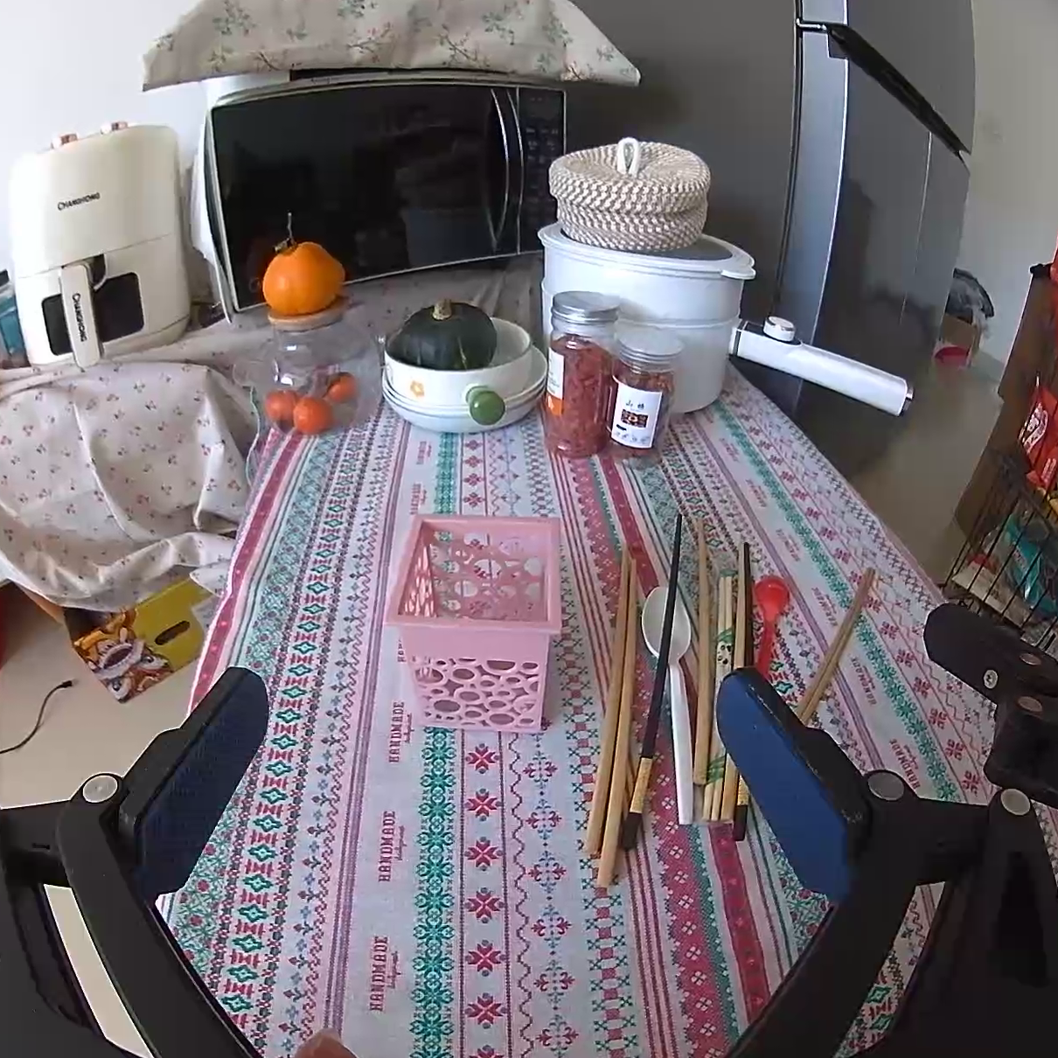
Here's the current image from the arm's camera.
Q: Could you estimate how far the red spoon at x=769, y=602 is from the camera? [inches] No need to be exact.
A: Roughly 14 in from the viewpoint.
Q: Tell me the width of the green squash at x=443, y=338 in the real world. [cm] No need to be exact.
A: About 10 cm.
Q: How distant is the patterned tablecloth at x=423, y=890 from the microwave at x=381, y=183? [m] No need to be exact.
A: approx 0.65 m
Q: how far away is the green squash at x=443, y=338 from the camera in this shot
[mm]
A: Maybe 493 mm.
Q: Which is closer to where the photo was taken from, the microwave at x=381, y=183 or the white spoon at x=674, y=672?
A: The white spoon sits closer.
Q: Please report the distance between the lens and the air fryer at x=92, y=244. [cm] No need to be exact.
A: The camera is 41 cm from the air fryer at x=92, y=244.
